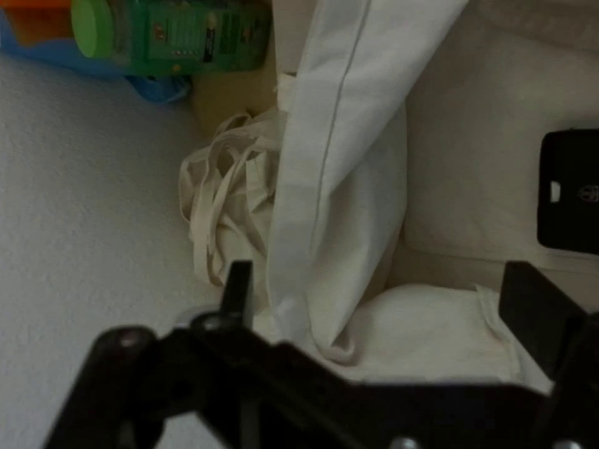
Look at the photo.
The photo places the green bottle at (198,34) at a depth of 45.0 cm.
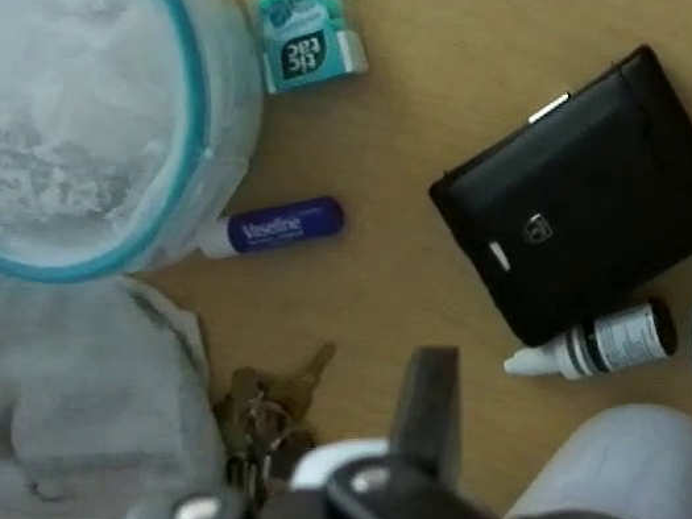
The photo places the black wallet at (591,192) at a depth of 37.9 cm.
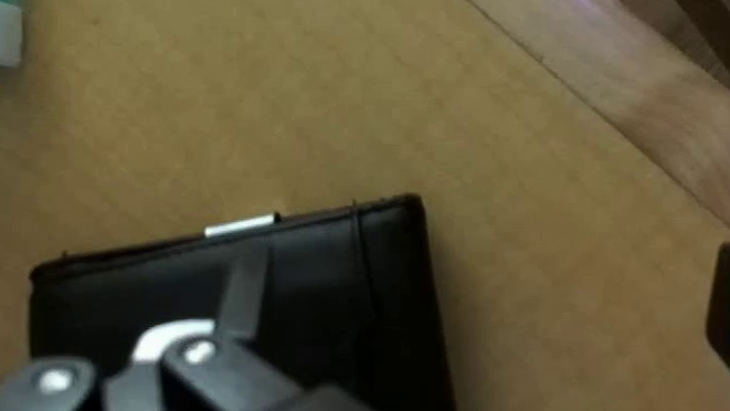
The photo places the spot at pixel (231,102) at a depth of 22.3 cm.
